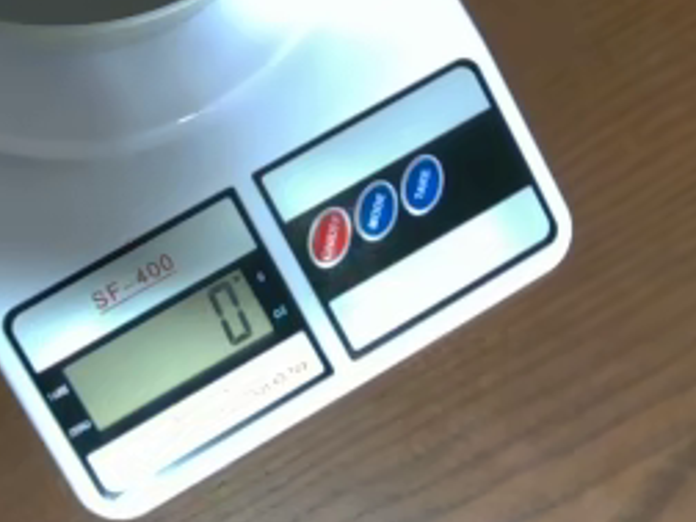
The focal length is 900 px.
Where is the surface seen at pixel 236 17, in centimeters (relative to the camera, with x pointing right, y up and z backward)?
(-2.7, 5.8, -21.6)

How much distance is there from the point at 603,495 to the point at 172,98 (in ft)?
0.537

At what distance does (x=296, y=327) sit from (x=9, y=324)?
73 mm

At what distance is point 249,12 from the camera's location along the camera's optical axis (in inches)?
8.58

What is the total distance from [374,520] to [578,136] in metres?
0.126

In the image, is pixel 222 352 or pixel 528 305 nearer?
pixel 222 352

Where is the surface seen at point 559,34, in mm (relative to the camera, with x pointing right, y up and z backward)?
(61, 66, -278)

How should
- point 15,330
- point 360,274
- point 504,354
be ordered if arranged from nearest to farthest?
1. point 15,330
2. point 360,274
3. point 504,354

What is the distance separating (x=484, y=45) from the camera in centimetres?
27.2

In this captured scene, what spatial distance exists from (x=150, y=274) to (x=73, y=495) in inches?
2.55

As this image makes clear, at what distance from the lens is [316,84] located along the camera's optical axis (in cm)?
23.6

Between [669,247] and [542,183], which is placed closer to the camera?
[542,183]

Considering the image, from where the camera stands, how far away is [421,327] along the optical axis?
24.3 cm

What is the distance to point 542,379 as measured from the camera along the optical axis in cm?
26.4

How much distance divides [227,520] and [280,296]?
6.4 cm

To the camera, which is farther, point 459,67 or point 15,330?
point 459,67

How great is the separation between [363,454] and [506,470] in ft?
0.136

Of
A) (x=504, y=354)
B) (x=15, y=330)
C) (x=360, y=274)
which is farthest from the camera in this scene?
(x=504, y=354)

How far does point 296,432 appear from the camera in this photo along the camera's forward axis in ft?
0.810

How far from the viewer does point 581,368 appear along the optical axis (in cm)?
26.7

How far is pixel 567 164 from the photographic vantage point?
273 mm

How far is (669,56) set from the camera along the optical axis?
0.933 feet

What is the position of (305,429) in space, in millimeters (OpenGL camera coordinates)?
(-12, -47, -247)
